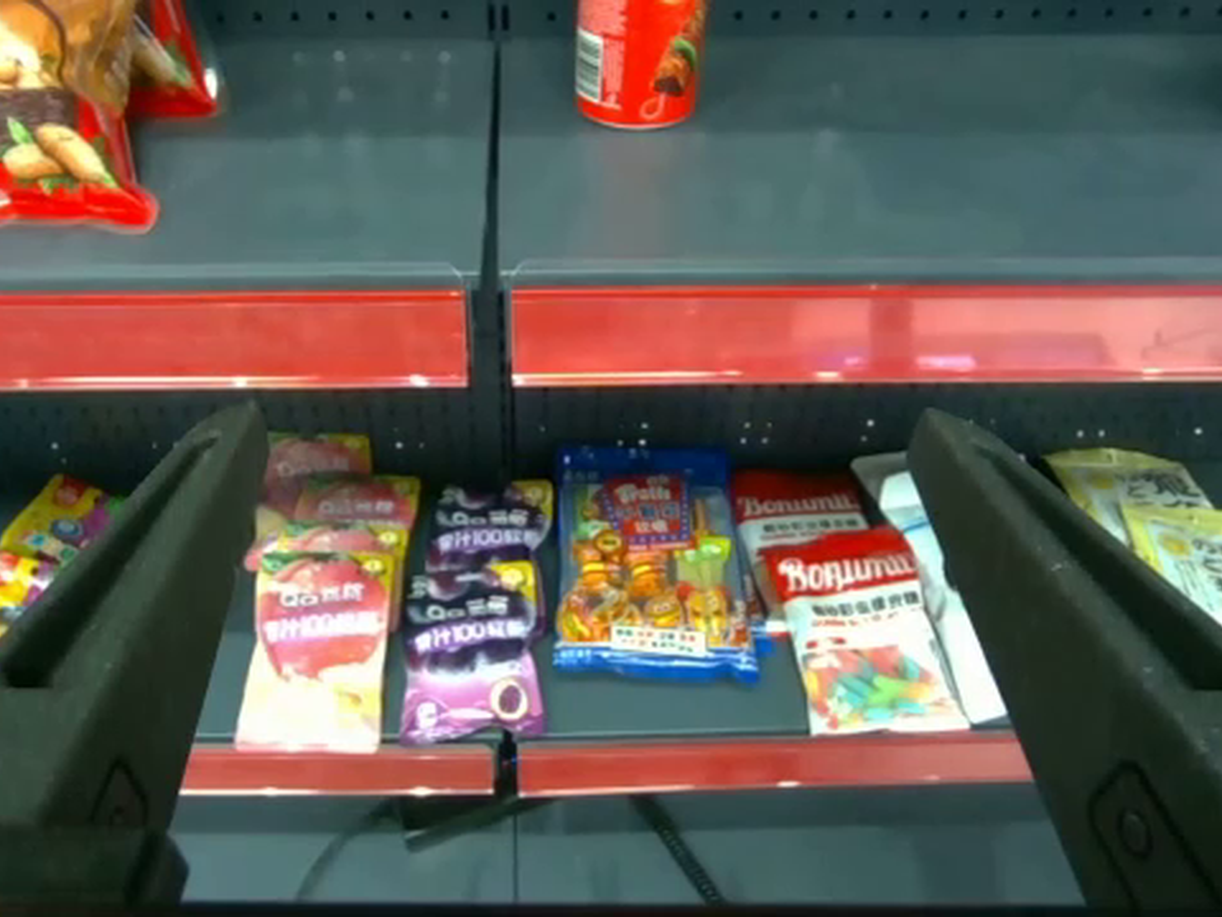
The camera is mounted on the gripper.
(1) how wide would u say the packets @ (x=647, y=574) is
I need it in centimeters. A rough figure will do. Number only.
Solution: 15
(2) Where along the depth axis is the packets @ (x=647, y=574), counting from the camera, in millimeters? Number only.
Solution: 683
